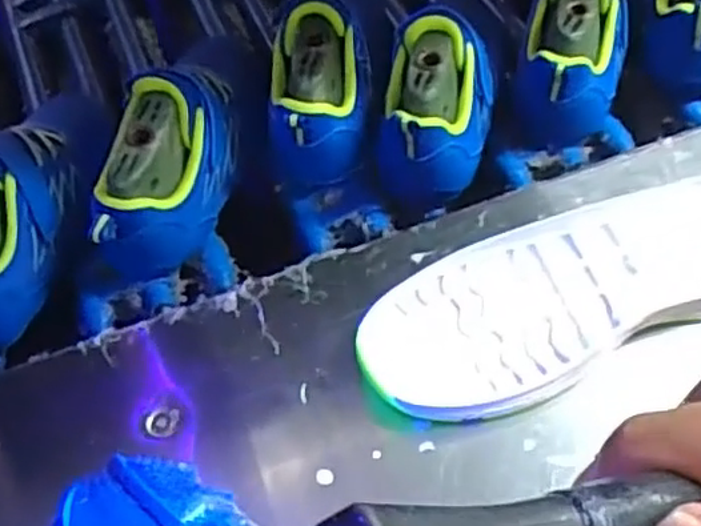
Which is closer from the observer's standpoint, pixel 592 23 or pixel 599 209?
pixel 599 209

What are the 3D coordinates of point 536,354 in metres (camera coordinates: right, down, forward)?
(0.092, 0.046, 0.401)

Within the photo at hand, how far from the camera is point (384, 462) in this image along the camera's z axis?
38.1 cm

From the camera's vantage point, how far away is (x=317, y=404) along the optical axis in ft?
1.320

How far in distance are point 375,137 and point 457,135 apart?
0.059m

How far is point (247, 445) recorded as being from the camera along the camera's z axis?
390 mm

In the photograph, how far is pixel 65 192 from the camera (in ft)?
1.608

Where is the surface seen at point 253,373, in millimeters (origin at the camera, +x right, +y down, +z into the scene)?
(-49, 57, 416)

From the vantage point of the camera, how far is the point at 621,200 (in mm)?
445

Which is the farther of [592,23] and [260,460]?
[592,23]

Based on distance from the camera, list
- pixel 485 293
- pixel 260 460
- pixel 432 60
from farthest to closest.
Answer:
pixel 432 60, pixel 485 293, pixel 260 460

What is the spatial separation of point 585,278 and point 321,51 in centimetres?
20.3

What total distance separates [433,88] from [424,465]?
215 mm

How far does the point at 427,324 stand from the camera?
41.6 cm

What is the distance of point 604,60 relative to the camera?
51.4 cm

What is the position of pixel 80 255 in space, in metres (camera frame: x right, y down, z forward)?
(-0.163, -0.005, 0.497)

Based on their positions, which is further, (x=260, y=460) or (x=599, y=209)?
(x=599, y=209)

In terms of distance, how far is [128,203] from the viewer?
1.468 feet

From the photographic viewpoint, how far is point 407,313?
0.420m

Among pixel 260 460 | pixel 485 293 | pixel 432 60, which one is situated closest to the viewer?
pixel 260 460

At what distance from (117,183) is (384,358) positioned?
172 millimetres

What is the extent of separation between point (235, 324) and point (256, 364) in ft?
0.093
